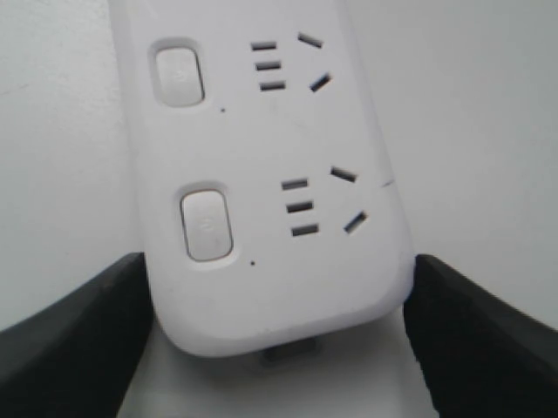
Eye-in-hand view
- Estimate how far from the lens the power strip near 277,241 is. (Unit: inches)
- 3.8 inches
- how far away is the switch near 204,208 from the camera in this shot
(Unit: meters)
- 0.097 meters
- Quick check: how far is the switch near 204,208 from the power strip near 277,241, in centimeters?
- 1.8 centimeters
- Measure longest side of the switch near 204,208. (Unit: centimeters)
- 1.6 centimeters
